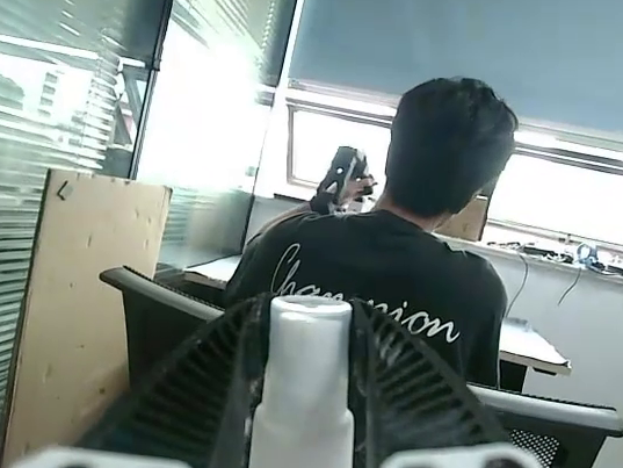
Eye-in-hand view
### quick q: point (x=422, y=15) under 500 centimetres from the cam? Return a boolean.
True

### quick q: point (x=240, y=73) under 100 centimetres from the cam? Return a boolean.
False

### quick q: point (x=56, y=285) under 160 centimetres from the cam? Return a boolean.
True

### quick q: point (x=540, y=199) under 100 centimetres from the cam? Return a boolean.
False

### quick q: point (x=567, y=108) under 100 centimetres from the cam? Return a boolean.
False

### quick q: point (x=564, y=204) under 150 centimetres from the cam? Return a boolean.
False

